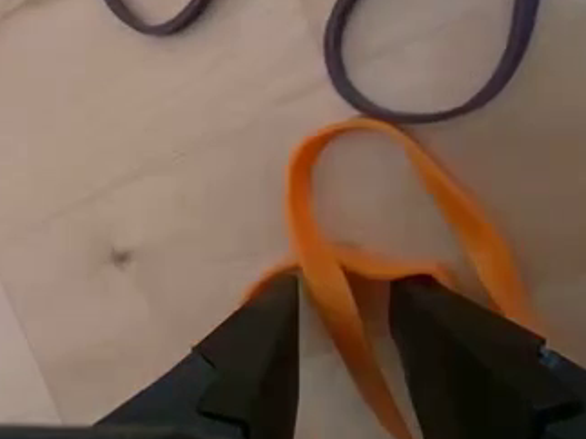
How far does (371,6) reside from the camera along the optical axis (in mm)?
93

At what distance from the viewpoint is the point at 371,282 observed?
10.1cm

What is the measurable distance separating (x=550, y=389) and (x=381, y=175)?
4.4 cm

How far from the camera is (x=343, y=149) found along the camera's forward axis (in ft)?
0.325

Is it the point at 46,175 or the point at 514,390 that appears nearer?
the point at 514,390

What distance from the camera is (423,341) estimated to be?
0.294 ft

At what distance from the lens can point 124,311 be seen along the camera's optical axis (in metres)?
0.122

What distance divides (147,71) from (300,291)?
1.96 inches

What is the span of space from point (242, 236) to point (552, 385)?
6.0 centimetres

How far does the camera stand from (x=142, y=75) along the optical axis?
110mm

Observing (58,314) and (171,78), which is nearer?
(171,78)

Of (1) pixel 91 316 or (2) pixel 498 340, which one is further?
(1) pixel 91 316

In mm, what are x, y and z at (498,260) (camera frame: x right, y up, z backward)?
(32, -6, -92)

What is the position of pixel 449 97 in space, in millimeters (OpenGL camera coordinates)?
(24, 19, -92)

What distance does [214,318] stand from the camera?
11.4 cm

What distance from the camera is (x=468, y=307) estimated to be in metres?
0.090

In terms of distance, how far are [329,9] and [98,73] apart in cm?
4.8
